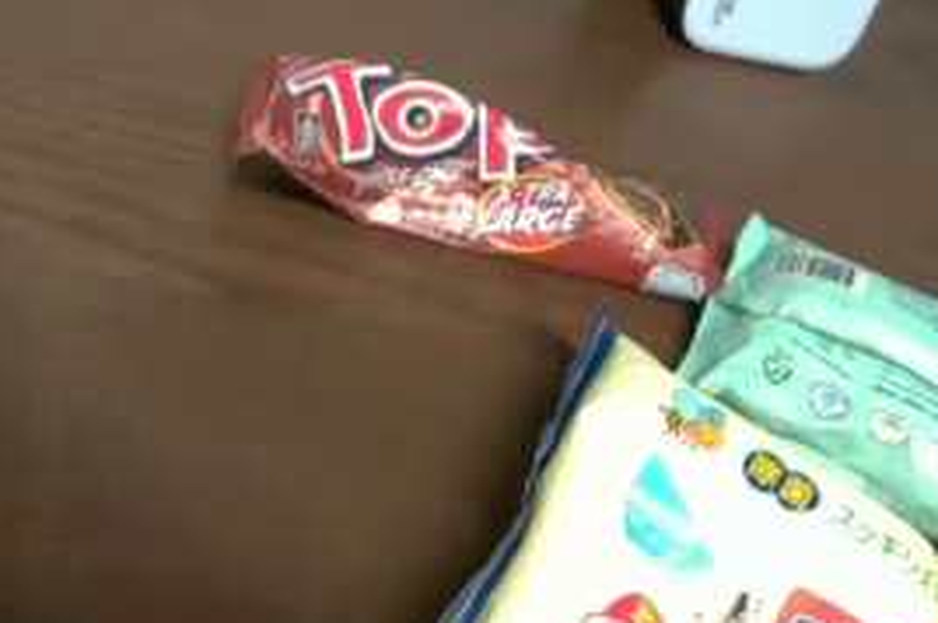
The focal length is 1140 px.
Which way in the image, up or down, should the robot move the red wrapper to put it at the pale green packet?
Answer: down
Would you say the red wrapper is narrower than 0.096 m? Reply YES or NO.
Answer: YES
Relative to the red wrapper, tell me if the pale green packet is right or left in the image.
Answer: right
